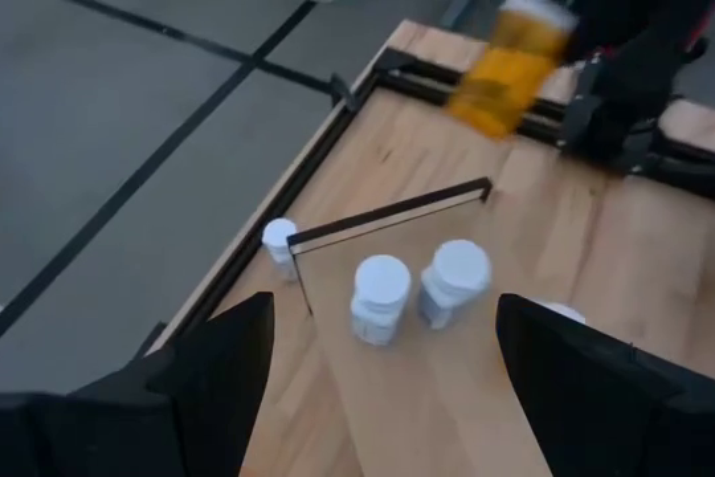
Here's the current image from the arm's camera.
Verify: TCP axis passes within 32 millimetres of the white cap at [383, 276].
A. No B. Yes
A. No
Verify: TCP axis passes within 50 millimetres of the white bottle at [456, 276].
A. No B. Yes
A. No
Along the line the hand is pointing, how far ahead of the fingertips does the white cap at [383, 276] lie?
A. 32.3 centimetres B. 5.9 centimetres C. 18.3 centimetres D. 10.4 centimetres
C. 18.3 centimetres
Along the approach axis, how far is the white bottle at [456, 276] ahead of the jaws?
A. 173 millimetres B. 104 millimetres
A. 173 millimetres
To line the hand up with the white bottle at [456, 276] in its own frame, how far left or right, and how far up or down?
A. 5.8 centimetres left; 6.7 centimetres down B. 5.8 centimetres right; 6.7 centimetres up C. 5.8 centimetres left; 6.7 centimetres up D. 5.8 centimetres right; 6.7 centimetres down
D. 5.8 centimetres right; 6.7 centimetres down
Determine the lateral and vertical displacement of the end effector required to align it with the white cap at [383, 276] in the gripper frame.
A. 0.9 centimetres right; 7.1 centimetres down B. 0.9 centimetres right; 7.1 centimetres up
A. 0.9 centimetres right; 7.1 centimetres down
